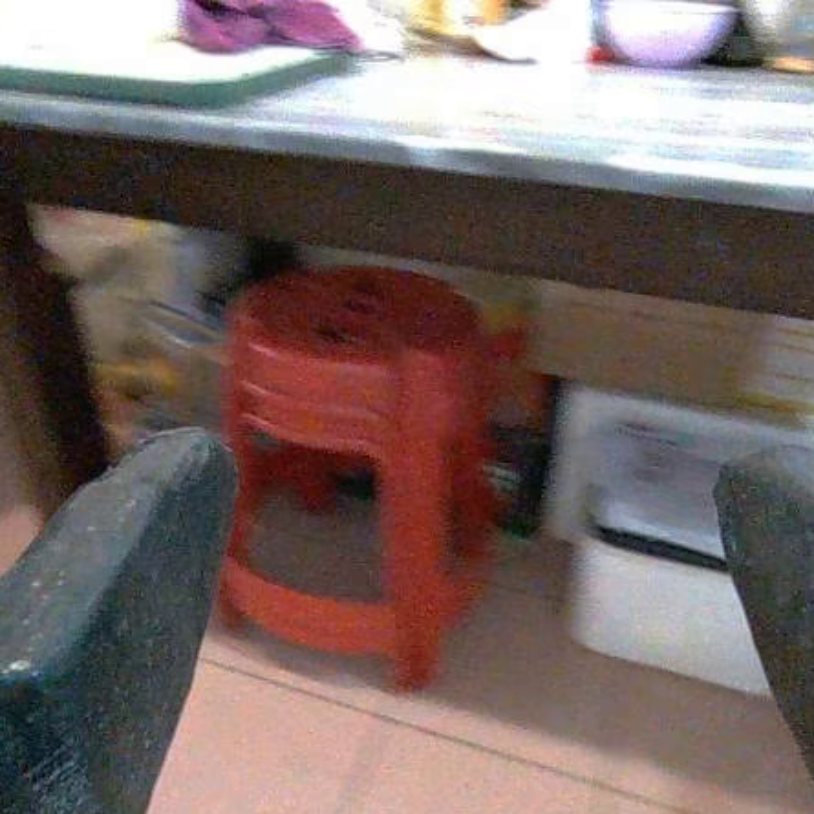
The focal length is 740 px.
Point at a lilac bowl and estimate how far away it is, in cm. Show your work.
Position in the image: (644, 32)
Endpoints: (600, 33), (728, 33)
Apparent size = 728 − 600 = 128 px
Physical size ≈ 13.8 cm
Distance = focal length × physical size ÷ apparent size = 740 × 13.8 ÷ 128 = 79.8 cm
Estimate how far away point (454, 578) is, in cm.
93.0
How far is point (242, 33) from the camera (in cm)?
63.6
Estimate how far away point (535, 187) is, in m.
0.471
